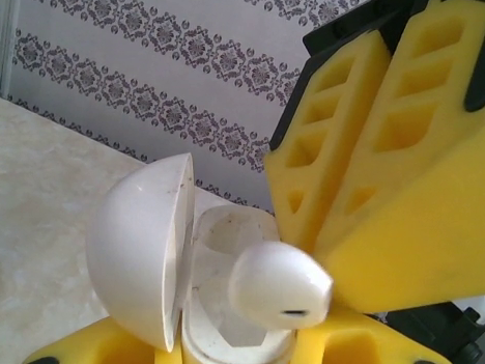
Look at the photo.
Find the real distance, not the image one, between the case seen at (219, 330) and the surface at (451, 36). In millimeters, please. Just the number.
73
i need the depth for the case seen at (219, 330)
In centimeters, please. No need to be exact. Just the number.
7
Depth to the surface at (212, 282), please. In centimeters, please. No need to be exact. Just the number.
7
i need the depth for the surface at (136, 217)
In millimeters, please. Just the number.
67
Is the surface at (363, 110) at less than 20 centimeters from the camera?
yes
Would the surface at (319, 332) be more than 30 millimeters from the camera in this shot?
yes
